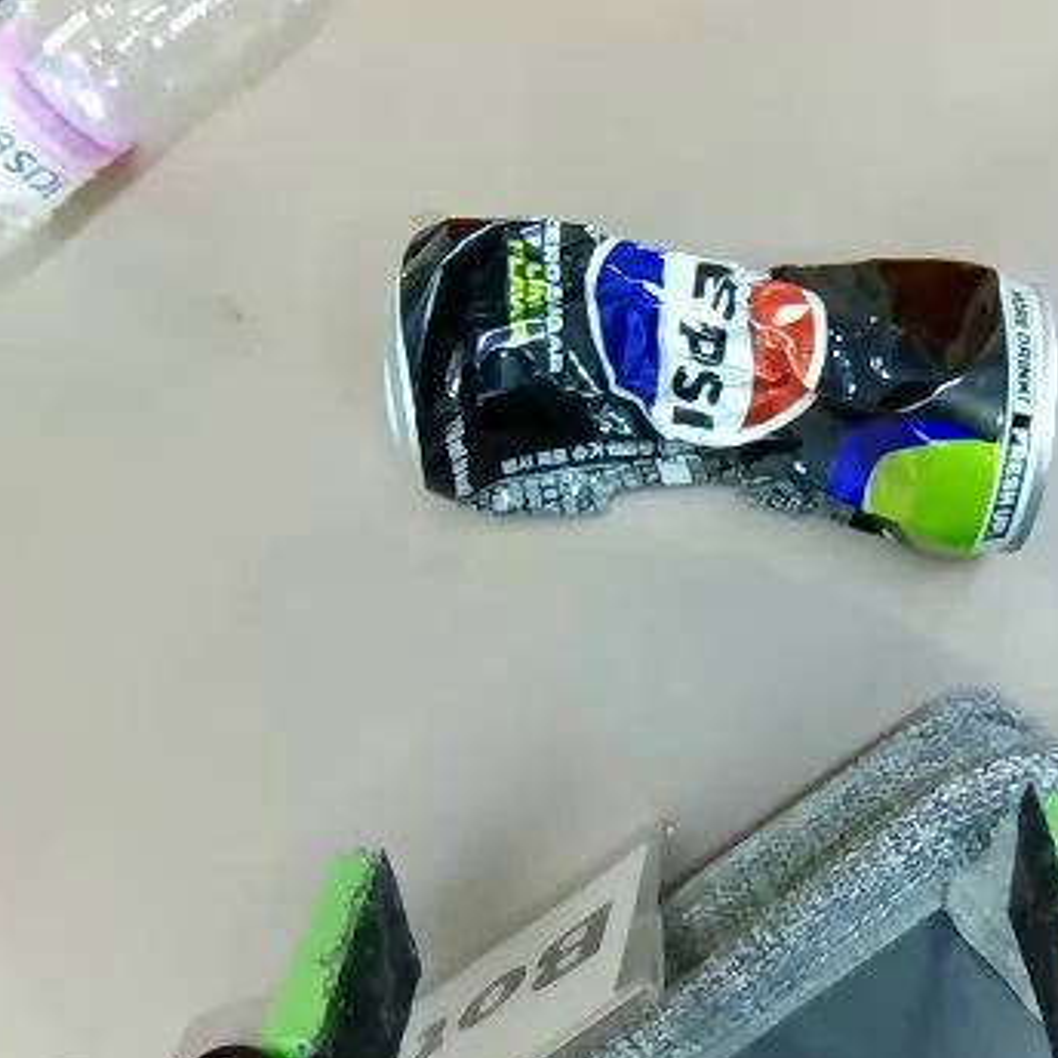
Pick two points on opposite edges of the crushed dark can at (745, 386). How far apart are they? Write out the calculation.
Actual size ≈ 12.4 cm
Edges: (388, 354), (1053, 414)
Size in pixels = √((1053 − 388)² + (414 − 354)²) = 668 px
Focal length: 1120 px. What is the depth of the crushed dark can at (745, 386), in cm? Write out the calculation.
Distance = focal length × actual size ÷ size in pixels = 1120 × 12.4 ÷ 668 = 20.8 cm
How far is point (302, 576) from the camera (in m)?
0.270
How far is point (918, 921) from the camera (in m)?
0.214
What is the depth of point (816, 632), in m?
0.237
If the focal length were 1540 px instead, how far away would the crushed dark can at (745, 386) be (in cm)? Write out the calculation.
Distance = focal length × actual size ÷ size in pixels = 1540 × 12.4 ÷ 668 = 28.6 cm
